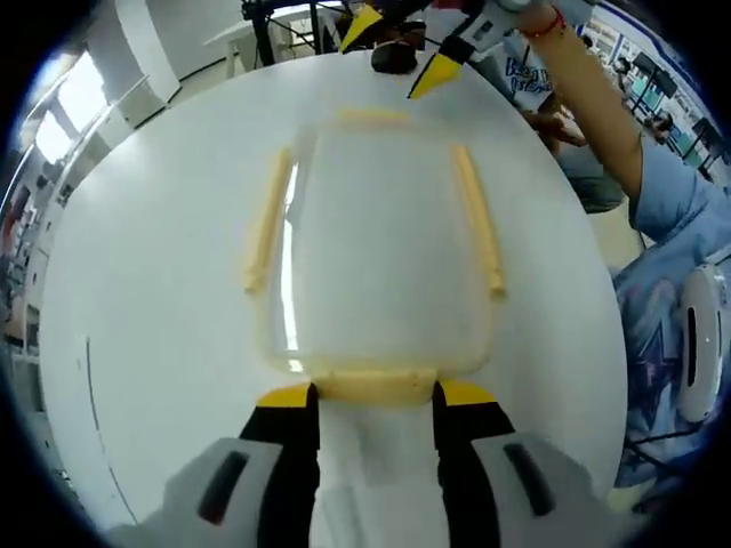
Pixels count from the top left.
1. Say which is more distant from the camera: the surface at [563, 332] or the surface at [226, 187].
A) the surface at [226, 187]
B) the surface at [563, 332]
A)
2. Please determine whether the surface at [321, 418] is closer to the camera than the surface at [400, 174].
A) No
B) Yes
B)
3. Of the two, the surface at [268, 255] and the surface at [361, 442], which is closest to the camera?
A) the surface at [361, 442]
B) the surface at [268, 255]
A)
